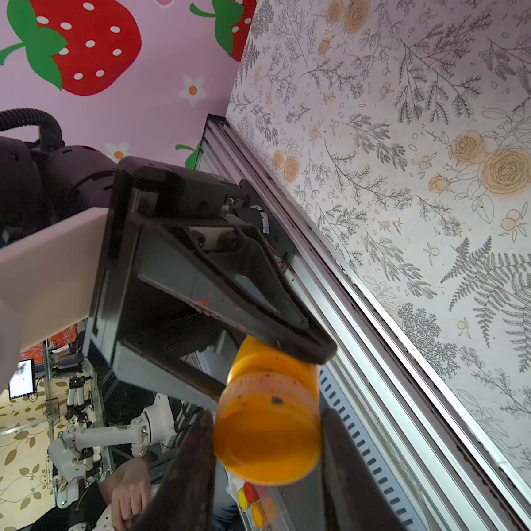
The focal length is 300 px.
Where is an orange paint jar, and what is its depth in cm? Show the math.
Location: (268, 415)
Opposite edges: (220, 398), (321, 434)
Size in pixels = √((321 − 220)² + (434 − 398)²) = 107 px
Actual size ≈ 3.0 cm
Depth = focal length × actual size / size in pixels = 300 × 3.0 / 107 = 8.4 cm
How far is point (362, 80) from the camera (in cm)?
37.4
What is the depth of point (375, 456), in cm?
38.9
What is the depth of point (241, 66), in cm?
58.2
